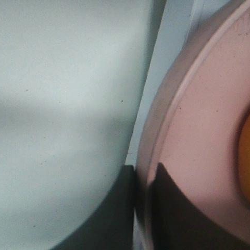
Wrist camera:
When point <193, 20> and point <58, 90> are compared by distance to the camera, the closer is point <193, 20>.
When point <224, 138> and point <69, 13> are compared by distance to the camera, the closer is point <224, 138>.
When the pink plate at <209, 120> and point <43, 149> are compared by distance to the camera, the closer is the pink plate at <209, 120>.
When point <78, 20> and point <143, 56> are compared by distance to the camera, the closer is point <78, 20>.
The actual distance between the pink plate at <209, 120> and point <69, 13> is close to 11.3 centimeters.
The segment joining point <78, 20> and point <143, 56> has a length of 5.7 centimeters.
